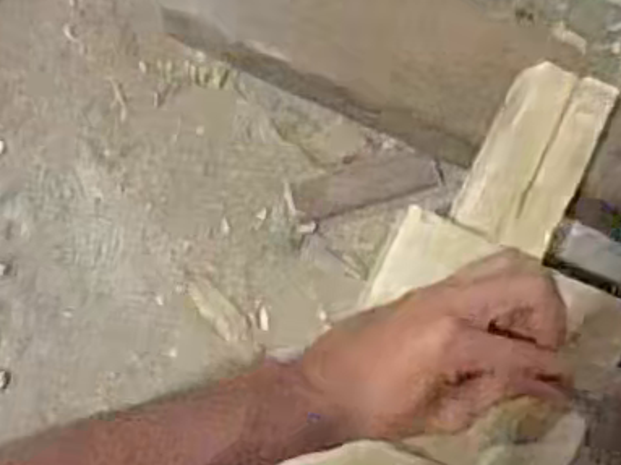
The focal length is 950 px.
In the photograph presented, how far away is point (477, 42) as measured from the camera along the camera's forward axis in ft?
2.004

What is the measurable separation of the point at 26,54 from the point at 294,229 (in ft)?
0.754

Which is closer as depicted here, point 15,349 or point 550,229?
point 550,229

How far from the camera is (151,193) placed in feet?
2.197

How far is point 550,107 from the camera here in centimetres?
55.4

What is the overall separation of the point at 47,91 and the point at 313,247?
0.221m

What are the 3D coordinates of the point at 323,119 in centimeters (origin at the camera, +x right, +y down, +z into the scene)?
(0.7, -7.7, 66.2)

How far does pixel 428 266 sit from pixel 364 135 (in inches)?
5.89

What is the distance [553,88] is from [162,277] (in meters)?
0.280

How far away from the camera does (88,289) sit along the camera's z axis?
0.664 meters

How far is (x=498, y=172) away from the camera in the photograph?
0.555 m

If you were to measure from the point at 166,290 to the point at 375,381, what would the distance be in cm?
22.2

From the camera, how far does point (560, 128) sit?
0.555 m

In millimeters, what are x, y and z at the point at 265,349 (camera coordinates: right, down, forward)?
(-32, 80, 656)

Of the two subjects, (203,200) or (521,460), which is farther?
(203,200)

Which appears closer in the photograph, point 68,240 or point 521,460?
point 521,460

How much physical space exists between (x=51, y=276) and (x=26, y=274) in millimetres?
18

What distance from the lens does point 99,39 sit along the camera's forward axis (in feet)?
2.211

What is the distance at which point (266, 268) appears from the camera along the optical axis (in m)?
0.660

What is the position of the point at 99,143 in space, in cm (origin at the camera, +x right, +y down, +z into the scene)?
(-15.1, -6.4, 67.3)

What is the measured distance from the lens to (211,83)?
670 mm
